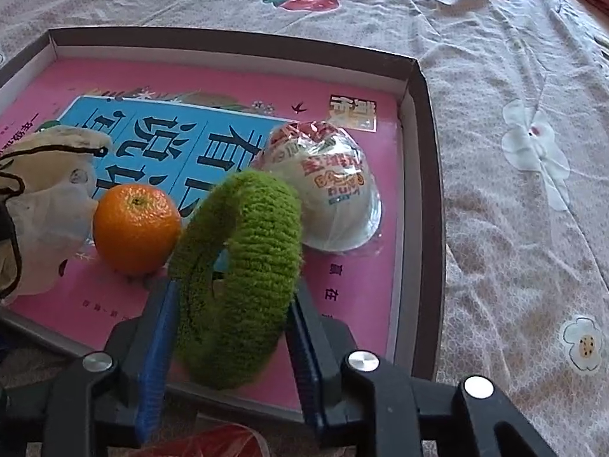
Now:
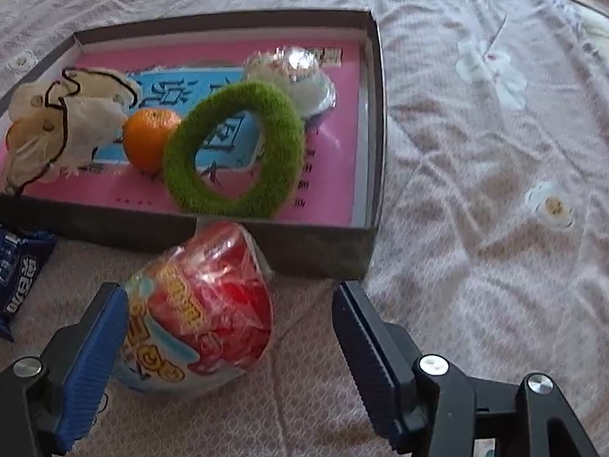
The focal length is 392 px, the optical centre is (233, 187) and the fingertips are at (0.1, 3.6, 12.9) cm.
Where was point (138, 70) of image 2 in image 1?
[120, 95]
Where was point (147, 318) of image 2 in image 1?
out of view
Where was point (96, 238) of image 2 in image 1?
[58, 352]
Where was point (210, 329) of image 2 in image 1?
out of view
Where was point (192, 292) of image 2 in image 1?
out of view
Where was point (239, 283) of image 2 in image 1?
out of view
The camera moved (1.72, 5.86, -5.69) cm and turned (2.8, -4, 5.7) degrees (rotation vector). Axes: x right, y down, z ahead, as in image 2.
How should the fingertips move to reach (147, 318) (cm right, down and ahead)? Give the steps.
Same point in image 1: out of view, so can't triangulate
Depth ≈ 12.2 cm
Right of the camera ≈ -2.8 cm
Down from the camera ≈ 4.3 cm
Offset = (right, down, depth) − fingertips = (-2.8, 4.3, 12.2) − (0.1, 3.6, 12.9) = (-2.9, 0.7, -0.7) cm
Would closing now pinch that exact spot? maybe
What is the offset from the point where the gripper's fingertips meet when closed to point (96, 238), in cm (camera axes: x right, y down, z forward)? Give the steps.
Same point in image 1: (58, 352)
Lens distortion: too large to triangulate
Depth ≈ 19.9 cm
Right of the camera ≈ -7.3 cm
Down from the camera ≈ 2.7 cm
Offset = (right, down, depth) − fingertips = (-7.3, 2.7, 19.9) − (0.1, 3.6, 12.9) = (-7.4, -0.9, 7.0) cm
Would closing now pinch that exact spot? no
